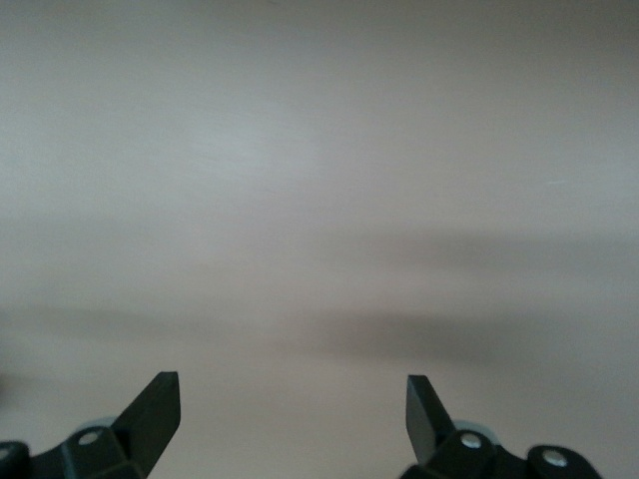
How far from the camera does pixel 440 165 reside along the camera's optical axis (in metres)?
0.310

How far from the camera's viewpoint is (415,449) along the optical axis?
0.133 m

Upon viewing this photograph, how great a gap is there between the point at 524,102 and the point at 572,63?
0.140ft

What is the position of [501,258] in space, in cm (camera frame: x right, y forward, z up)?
(14.7, 31.5, -1.5)

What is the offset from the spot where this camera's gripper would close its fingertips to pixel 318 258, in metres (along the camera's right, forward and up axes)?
(0.007, 0.168, 0.044)

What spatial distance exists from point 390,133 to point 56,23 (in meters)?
0.301

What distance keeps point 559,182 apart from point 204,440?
0.389m

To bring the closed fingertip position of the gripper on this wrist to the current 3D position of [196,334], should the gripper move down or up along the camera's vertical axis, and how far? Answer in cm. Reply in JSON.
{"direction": "down", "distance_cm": 2.7}

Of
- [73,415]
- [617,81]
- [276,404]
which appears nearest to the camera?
[617,81]

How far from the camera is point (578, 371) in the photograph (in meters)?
0.322

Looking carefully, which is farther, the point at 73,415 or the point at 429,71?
the point at 73,415

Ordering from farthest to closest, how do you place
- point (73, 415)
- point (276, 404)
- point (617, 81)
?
point (73, 415) > point (276, 404) > point (617, 81)

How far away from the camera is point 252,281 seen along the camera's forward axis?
0.342 metres

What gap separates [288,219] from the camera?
33.0 centimetres

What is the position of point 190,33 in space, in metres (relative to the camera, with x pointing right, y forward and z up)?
(-0.109, 0.318, 0.172)

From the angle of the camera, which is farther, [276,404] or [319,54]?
[276,404]

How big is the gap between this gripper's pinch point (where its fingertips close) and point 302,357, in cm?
18.8

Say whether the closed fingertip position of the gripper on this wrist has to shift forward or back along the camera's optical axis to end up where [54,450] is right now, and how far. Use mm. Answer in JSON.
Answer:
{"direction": "back", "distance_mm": 61}

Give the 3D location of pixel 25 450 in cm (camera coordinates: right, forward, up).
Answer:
(-8.4, 10.8, -5.9)

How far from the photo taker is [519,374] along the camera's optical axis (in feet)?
1.077

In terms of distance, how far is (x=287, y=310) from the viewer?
342 millimetres

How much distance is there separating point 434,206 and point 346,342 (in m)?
0.140

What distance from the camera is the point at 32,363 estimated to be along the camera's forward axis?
14.86 inches

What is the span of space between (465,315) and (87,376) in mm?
360

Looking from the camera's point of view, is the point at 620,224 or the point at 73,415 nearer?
the point at 620,224

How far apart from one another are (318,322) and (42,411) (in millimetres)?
298

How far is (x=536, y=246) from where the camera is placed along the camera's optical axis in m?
0.311
